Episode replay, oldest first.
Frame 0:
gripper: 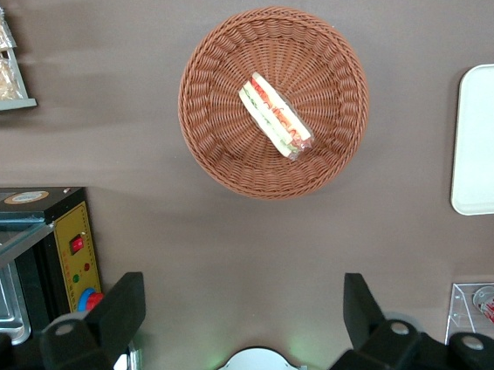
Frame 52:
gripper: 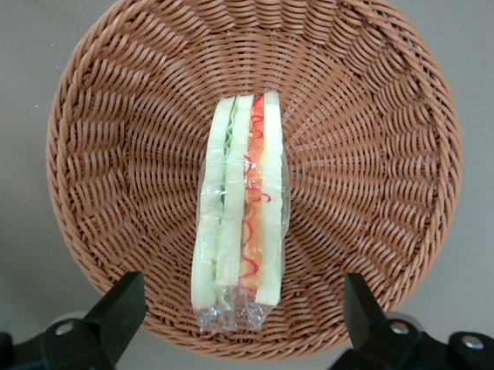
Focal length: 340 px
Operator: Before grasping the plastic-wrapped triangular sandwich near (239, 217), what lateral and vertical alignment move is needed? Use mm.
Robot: left: 6 mm; up: 20 mm
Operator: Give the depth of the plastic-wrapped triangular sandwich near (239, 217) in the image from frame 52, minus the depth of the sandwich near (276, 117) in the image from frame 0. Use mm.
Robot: -290 mm
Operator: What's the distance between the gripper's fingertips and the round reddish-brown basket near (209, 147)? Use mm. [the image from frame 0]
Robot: 416 mm
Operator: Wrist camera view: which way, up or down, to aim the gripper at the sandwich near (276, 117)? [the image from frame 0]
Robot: up
